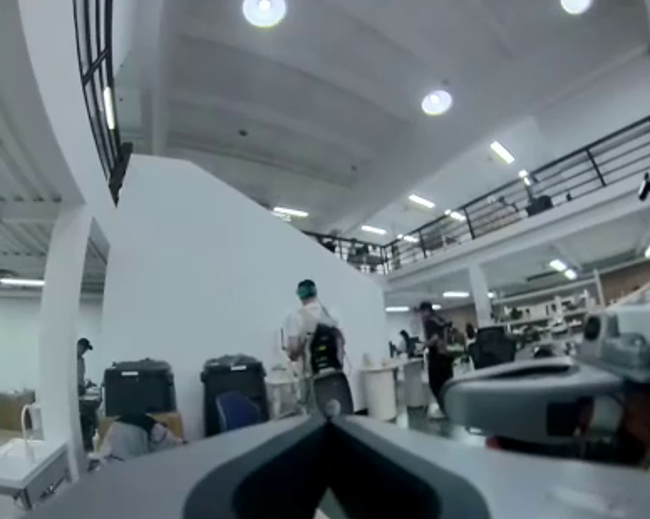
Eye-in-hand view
Question: From where this photo was taken, how far away is the spot at pixel (481,151) (m)?
Answer: 5.26

Question: Given the spot at pixel (399,399) and the spot at pixel (180,136), return the one farther from the camera.
Answer: spot at pixel (180,136)

Question: Guess how far the spot at pixel (325,263) is from the lens. (Unit: m)
Answer: 3.80

Question: Compute the depth of the spot at pixel (118,208) in camera coordinates. (Unit: m)
Answer: 2.45

Question: Looking at this photo, what's the depth of the spot at pixel (479,278) (m)?
Answer: 4.31

Question: Could you estimate how far the spot at pixel (359,320) is from the camera (m)?
Answer: 3.80

